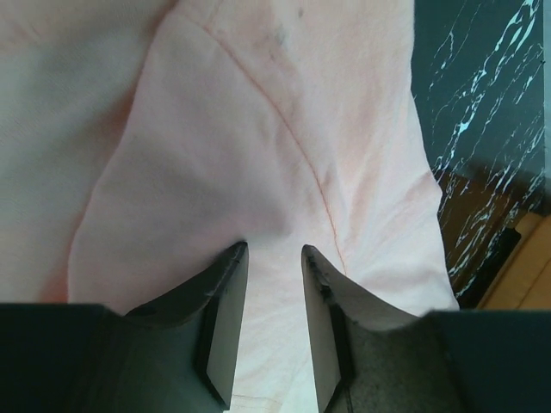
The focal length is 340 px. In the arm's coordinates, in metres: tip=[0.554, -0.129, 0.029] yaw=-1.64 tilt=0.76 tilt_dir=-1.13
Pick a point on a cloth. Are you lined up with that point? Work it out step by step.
Cloth: at (173, 131)
Where the gripper would land if lowered vertically: (263, 246)
Offset right in the image ≈ -0.034 m
Offset up in the image ≈ 0.059 m
Image right, in the arm's axes = (cos(yaw), sin(yaw)) = (cos(-1.64), sin(-1.64)) = (-0.069, -0.998)
Image up, in the arm's axes = (-sin(yaw), cos(yaw)) = (0.998, -0.069)
Move = offset right × image right + offset up × image up = -0.034 × (-0.069, -0.998) + 0.059 × (0.998, -0.069) = (0.061, 0.030) m
Target = tip + move = (0.554, -0.129) + (0.061, 0.030) = (0.615, -0.099) m
Distance to move = √(0.061² + 0.030²) = 0.068 m
Lined up (within 0.02 m)? 0.068 ≥ 0.02, so no
